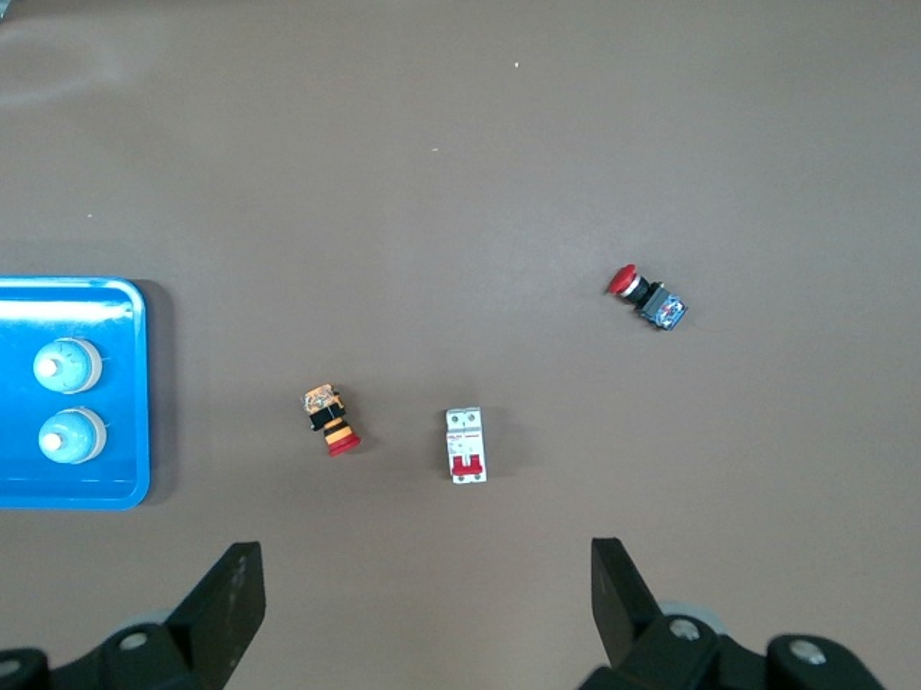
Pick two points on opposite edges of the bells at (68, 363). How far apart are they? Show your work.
Actual span ≈ 6.1 cm
Opposite edges: (68, 338), (68, 393)
Span in the image = 393 - 338 = 55 px
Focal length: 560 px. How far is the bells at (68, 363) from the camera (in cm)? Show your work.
Depth = focal length × actual span / span in the image = 560 × 6.1 / 55 = 62.1 cm
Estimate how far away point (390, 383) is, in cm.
63.5
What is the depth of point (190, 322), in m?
0.640
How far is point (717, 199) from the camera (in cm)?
60.6
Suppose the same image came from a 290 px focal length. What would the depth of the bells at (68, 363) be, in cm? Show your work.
Depth = focal length × actual span / span in the image = 290 × 6.1 / 55 = 32.2 cm
